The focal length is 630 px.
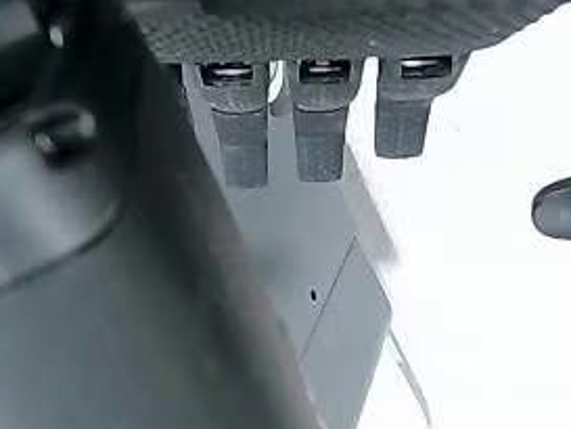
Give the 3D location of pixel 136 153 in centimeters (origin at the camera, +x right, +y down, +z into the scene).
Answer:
(-1.5, -0.6, 6.2)

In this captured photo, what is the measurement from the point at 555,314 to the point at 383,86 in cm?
63.6

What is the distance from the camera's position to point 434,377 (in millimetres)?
804

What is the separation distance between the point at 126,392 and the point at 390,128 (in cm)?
11.2

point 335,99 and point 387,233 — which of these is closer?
point 335,99

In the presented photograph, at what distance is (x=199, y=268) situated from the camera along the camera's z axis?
7.0 centimetres

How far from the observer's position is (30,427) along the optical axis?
0.218 feet

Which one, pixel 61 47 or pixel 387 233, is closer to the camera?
pixel 61 47

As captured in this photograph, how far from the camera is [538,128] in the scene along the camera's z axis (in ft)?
2.000

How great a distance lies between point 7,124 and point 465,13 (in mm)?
51

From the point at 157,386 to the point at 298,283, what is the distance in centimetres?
52.9

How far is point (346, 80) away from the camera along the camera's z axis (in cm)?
15.2

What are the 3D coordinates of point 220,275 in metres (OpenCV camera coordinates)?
(-0.008, 0.007, 0.073)

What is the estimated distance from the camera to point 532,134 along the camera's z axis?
61.5 cm

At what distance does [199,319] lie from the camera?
2.76 inches

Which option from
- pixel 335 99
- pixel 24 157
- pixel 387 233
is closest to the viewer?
pixel 24 157

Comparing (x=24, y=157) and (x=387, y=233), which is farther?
(x=387, y=233)

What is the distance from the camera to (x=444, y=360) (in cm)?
78.5

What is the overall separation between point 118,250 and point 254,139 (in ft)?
0.368

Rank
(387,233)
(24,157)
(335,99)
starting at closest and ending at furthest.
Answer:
1. (24,157)
2. (335,99)
3. (387,233)

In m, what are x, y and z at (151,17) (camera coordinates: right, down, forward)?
(-0.016, -0.023, 0.073)

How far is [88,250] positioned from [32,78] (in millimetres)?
17

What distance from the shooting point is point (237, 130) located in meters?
0.166
